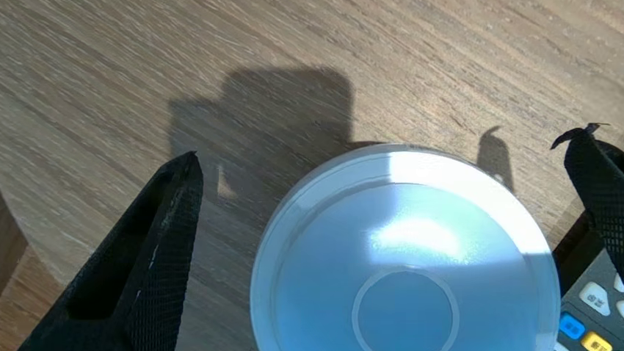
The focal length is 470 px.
Find the depth of the surface at (571, 300).
1: 0.352 m
2: 0.034 m
3: 0.074 m
4: 0.162 m
4
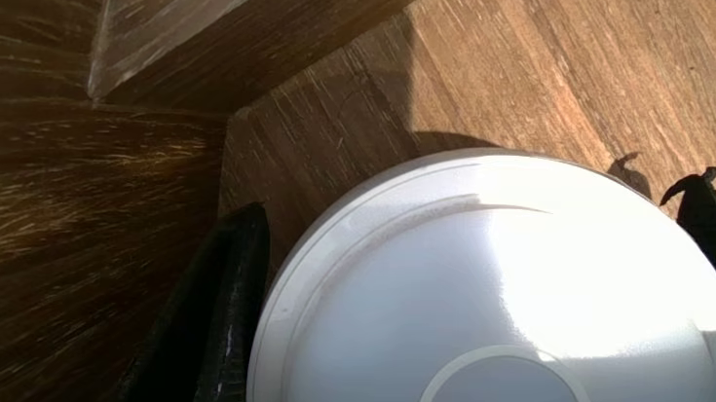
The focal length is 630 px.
Find the depth of the surface at (212, 81).
1: 0.119 m
2: 0.075 m
1
